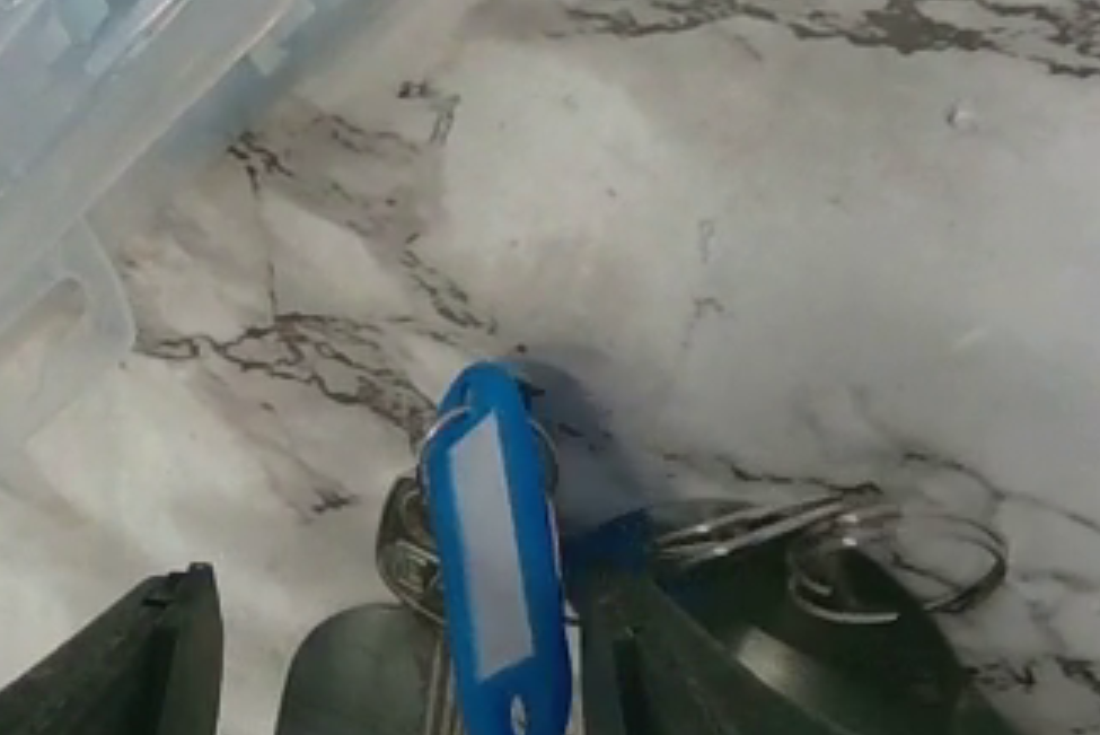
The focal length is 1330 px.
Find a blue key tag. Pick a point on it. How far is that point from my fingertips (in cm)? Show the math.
Where the fingertips would meet: at (394, 607), depth ≈ 14.9 cm
Blue key tag: at (492, 523), depth ≈ 15.4 cm
Forward = object depth - fingertip depth = 15.4 - 14.9 = 0.5 cm
Right of the fingertips ≈ 1.1 cm
Down from the fingertips ≈ -0.9 cm
Distance = √(forward² + right² + down²) = √(0.5² + 1.1² + (-0.9)²) = 1.5 cm
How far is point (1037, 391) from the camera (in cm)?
13.6
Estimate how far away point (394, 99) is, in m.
0.163
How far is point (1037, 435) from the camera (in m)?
0.137
